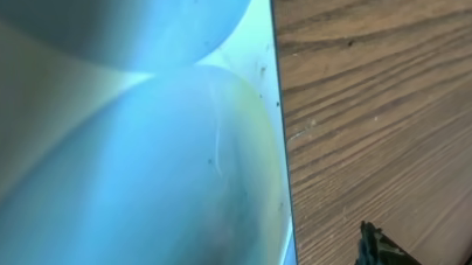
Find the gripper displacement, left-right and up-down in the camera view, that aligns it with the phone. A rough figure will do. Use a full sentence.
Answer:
Depth aside, aligning with the phone needs a move of 3 cm to the left and 3 cm up.
